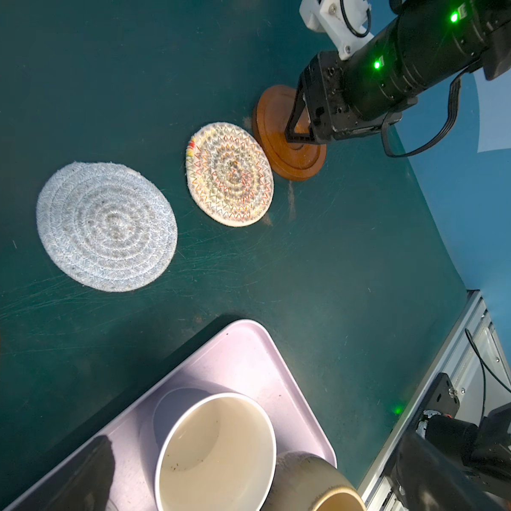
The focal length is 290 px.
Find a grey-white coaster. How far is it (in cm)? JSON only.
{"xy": [106, 226], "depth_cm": 24.1}
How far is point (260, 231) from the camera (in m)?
0.325
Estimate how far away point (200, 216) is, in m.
0.290
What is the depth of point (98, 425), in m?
0.229
